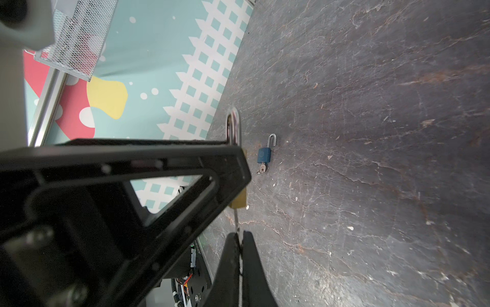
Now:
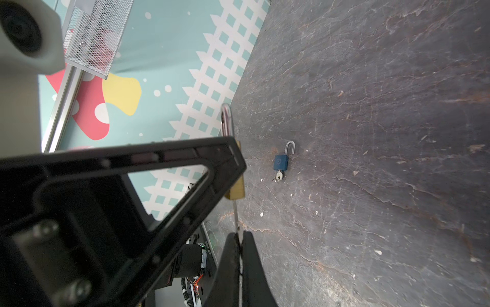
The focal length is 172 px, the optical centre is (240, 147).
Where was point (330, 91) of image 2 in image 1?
[306, 84]
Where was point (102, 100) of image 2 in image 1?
[87, 104]
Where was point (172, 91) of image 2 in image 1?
[159, 93]
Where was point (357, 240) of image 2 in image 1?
[332, 219]
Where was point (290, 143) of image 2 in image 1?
[272, 136]
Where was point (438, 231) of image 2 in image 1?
[399, 201]
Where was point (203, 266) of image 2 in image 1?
[192, 266]
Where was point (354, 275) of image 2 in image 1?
[330, 253]
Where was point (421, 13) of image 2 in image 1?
[381, 8]
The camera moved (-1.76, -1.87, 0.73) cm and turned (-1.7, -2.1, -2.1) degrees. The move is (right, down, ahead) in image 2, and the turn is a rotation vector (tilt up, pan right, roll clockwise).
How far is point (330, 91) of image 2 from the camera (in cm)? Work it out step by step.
In image 1: (306, 84)
Lens distortion: small
With the camera's turn undone = (306, 84) rotated by (1.7, 2.1, 2.1) degrees = (317, 80)
Parallax in x = 317 - 330 = -13 px
Pixels from centre = 317 - 240 = 77 px
Depth = (focal length × move right - pixels from centre × move ahead) / parallax = (172 × (-1.76) - 77 × 0.73) / (-13) = (-302.72 - 56.21) / (-13) = -358.93 / (-13) = 27.6 cm
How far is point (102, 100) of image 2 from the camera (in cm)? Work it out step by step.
In image 1: (87, 104)
Lens distortion: small
With the camera's turn undone = (87, 104) rotated by (1.7, 2.1, 2.1) degrees = (98, 95)
Parallax in y = 95 - 100 = -5 px, too small to triangulate
Depth by eye ≈ 50.7 cm
